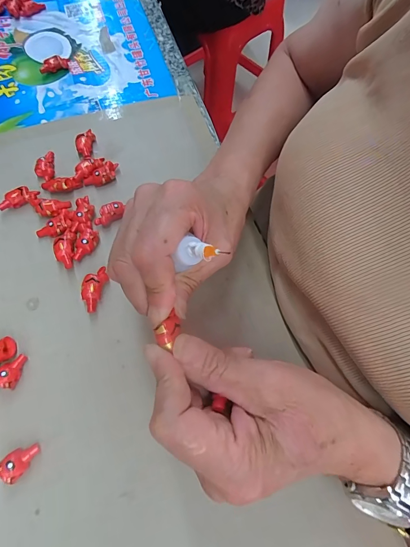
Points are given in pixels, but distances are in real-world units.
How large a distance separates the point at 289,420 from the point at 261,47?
48.11 inches

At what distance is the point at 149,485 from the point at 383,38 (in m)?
0.324

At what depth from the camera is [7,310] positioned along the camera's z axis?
276 mm

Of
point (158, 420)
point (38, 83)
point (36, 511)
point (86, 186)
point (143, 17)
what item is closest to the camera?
point (158, 420)

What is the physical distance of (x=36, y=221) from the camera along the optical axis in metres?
0.304

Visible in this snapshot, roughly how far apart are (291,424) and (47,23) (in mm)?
554

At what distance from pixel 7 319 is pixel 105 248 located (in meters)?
0.099

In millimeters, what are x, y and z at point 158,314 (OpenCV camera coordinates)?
(-27, 20, 185)

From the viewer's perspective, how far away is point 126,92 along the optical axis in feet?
1.211

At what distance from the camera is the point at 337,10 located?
236 millimetres

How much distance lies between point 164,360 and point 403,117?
18.9 cm

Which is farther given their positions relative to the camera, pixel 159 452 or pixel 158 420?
pixel 159 452

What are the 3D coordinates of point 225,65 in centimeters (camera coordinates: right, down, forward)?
(6.1, -68.7, 98.3)

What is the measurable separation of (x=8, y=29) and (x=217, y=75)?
76.1cm

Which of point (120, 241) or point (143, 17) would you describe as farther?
point (143, 17)

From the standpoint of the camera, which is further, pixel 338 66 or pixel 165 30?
pixel 165 30

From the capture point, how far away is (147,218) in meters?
0.179

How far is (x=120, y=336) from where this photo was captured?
0.906 feet

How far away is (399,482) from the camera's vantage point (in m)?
0.189

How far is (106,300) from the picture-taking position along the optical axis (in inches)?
11.03

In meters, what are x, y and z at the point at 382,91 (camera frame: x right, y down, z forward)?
(0.105, -0.111, 0.186)

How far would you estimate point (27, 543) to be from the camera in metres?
0.231

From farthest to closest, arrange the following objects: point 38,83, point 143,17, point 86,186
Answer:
point 143,17 > point 38,83 > point 86,186
